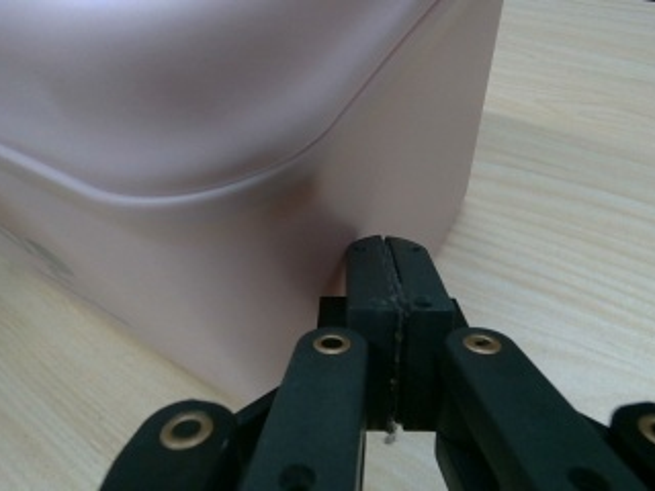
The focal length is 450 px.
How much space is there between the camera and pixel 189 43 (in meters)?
0.065

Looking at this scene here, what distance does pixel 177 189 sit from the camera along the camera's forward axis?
0.236ft

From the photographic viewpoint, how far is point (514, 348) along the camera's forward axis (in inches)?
2.74

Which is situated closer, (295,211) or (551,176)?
(295,211)

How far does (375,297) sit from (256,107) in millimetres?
39

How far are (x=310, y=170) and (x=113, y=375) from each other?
15.6 centimetres

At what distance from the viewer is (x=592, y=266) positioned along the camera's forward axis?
193mm

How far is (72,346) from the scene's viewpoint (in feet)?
0.651

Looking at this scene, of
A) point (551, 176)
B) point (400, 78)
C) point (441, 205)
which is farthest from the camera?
point (551, 176)

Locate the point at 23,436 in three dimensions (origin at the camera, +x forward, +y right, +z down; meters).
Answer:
(0.175, -0.118, 0.074)

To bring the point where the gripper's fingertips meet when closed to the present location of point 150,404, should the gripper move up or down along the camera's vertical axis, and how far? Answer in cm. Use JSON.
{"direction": "down", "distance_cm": 5.4}

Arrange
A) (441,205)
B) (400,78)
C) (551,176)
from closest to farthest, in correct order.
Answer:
(400,78)
(441,205)
(551,176)

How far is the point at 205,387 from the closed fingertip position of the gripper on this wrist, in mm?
103

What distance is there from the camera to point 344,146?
0.080m

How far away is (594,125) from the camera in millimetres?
252

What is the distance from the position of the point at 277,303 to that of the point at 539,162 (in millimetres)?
197

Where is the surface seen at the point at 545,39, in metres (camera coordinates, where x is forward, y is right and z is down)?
(0.319, 0.160, -0.151)

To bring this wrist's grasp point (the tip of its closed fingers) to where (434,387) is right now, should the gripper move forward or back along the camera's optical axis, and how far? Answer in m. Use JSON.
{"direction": "back", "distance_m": 0.033}

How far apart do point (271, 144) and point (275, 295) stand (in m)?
0.038

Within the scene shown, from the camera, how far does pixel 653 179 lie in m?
0.221

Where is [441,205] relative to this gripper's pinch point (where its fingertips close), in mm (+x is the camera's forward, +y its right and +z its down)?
(69, 34, -25)

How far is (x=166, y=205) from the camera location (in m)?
0.074

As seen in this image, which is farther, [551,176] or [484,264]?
[551,176]

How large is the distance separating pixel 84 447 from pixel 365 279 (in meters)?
0.146

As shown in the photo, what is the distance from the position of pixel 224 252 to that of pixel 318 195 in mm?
20

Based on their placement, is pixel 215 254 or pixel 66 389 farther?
pixel 66 389

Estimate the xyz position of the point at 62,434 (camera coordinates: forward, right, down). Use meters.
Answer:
(0.174, -0.102, 0.073)
